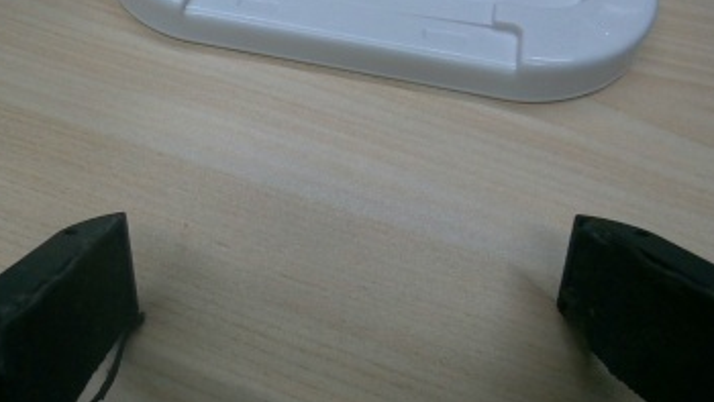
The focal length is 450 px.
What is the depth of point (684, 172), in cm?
11.3
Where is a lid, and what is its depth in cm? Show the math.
Pixel: (386, 25)
Opposite edges: (156, 28), (649, 28)
Size in the image = 649 - 156 = 493 px
Physical size: about 14.0 cm
Distance = focal length * physical size / size in the image = 450 * 14.0 / 493 = 12.8 cm
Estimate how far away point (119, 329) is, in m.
0.077
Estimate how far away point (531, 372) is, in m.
0.091
